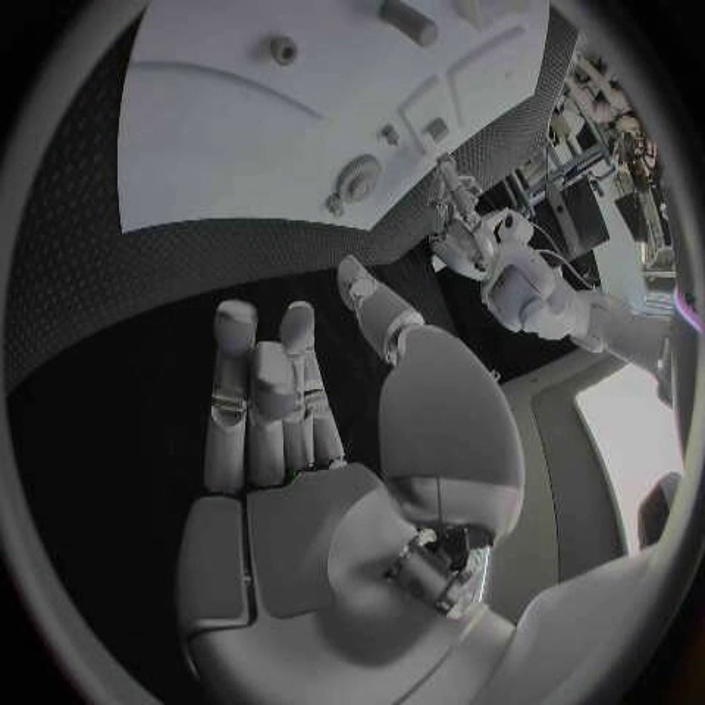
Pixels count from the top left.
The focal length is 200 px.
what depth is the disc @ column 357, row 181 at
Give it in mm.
The depth is 198 mm.

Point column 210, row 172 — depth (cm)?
I'd estimate 10.6 cm.

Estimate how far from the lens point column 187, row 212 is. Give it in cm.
I'd say 11.9 cm.

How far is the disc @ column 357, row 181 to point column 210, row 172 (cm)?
Straight line: 15.7 cm.

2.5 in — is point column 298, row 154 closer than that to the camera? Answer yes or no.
no

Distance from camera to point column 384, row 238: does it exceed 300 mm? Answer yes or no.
yes

